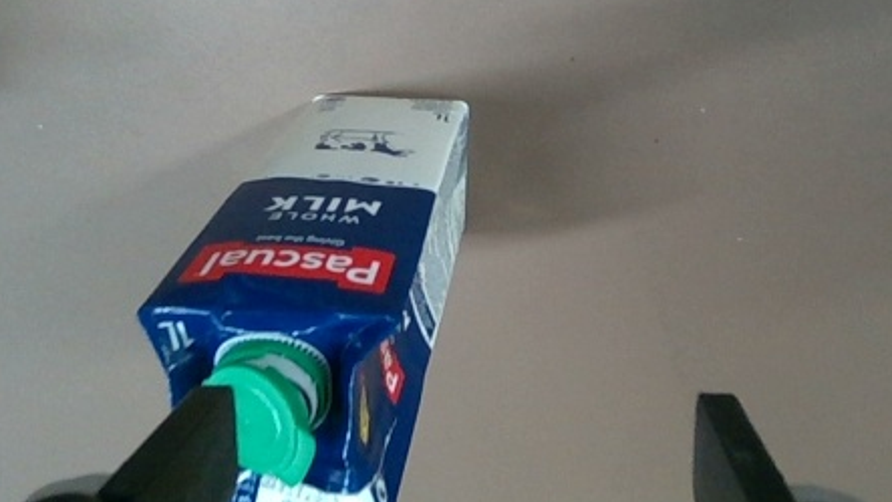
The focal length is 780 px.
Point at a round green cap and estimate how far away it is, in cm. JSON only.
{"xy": [278, 380], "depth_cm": 19.1}
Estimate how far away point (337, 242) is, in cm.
23.3
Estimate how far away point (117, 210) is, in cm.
40.3
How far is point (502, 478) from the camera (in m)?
0.46
